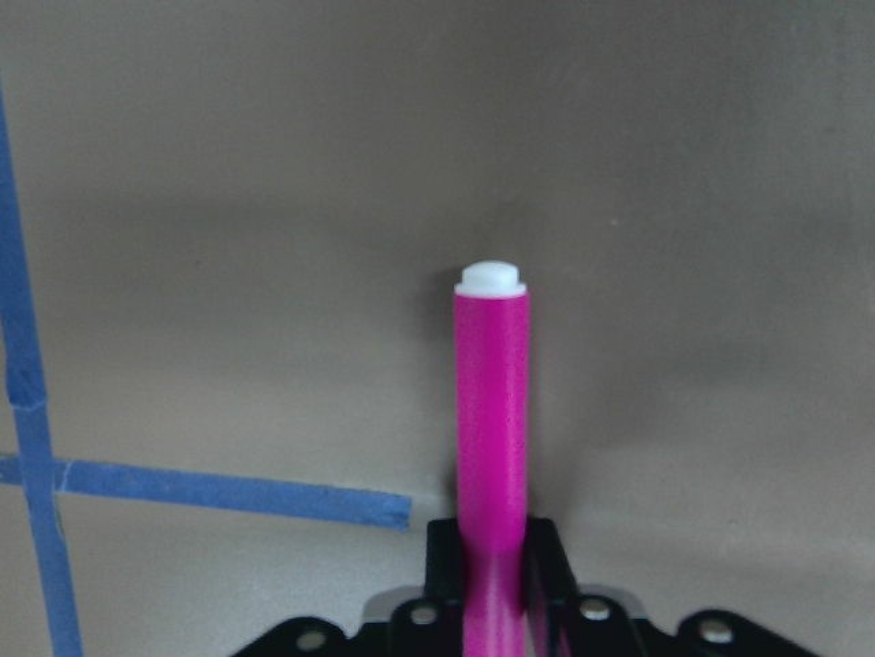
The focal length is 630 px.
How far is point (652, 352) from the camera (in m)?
0.14
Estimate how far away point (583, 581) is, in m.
0.16
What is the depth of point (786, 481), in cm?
14.6
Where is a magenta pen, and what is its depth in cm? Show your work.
Position in the image: (490, 301)
Endpoints: (458, 459), (525, 459)
Size in the image = 525 − 458 = 67 px
True size ≈ 1.5 cm
Distance from the camera = focal length × true size / size in the image = 630 × 1.5 / 67 = 14.1 cm
